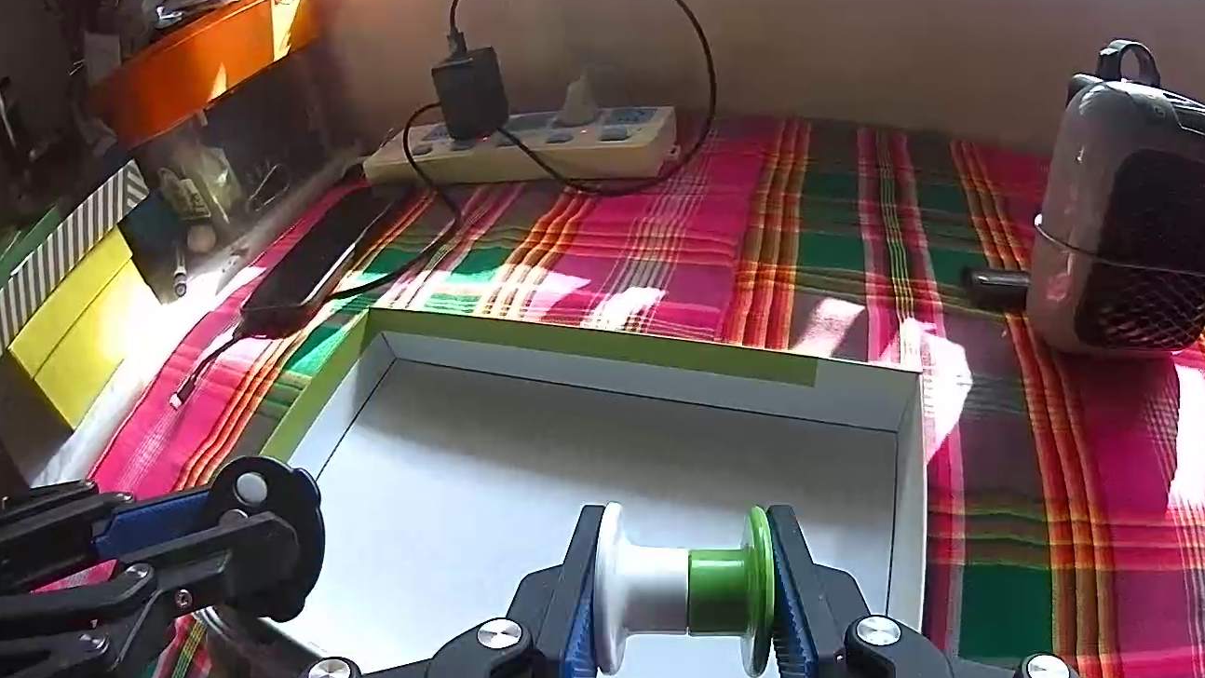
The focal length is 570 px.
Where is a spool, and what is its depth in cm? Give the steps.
Position in the image: (645, 589)
Edges: (593, 588), (775, 591)
Apparent span = √((775 - 593)² + (591 - 588)²) = 182 px
Real span ≈ 3.1 cm
Depth = focal length × real span / apparent span = 570 × 3.1 / 182 = 9.7 cm
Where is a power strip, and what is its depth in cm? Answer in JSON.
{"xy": [625, 143], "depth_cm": 35.8}
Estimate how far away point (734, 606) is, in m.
0.093
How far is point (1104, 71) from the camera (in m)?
0.182
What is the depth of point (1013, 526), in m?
0.182
